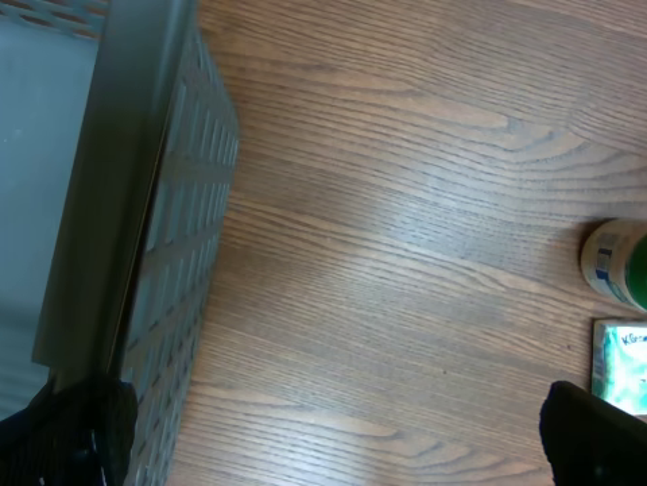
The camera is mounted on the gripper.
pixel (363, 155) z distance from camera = 364 mm.
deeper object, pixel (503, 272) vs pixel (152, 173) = Pixel (503, 272).
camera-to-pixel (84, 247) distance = 99 mm.
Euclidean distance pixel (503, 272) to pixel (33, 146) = 403 mm.
